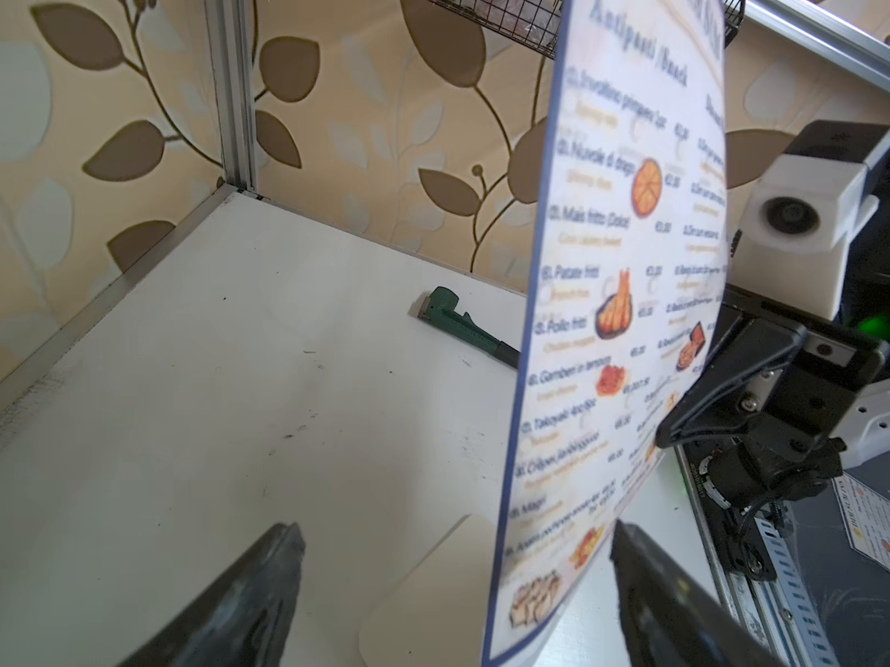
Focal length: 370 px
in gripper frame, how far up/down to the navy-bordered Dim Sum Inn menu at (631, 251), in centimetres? 6.2 up
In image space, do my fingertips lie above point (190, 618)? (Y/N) Y
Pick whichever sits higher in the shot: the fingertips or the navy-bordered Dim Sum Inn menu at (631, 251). the navy-bordered Dim Sum Inn menu at (631, 251)
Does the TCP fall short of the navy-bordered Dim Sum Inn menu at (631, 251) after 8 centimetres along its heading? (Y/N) N
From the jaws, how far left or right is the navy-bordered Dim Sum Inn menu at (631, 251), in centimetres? 4.5 to the right
